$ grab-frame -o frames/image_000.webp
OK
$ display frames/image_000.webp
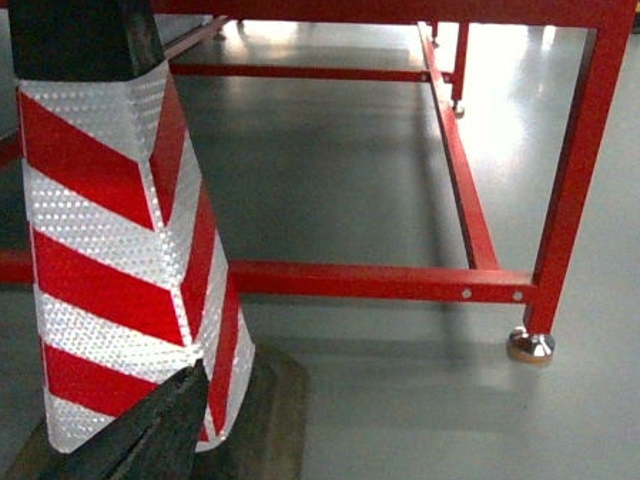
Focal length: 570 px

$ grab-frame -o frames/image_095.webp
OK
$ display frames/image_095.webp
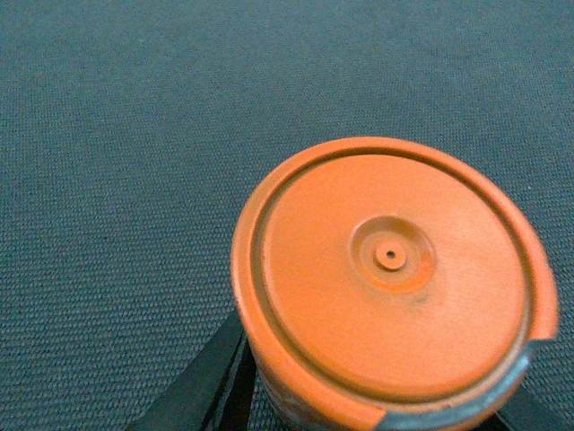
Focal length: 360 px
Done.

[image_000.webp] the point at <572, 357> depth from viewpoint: 92 cm.
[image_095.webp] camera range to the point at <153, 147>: 17 cm.
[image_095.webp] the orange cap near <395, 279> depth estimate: 6 cm.
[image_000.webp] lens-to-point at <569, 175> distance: 76 cm.
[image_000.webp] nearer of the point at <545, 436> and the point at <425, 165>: The point at <545, 436>.
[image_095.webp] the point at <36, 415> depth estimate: 11 cm.
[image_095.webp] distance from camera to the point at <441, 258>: 6 cm.
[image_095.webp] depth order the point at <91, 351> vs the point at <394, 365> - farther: The point at <91, 351>.
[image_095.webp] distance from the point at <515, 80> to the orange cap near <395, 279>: 20 cm.
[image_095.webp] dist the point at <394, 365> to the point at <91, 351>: 11 cm.
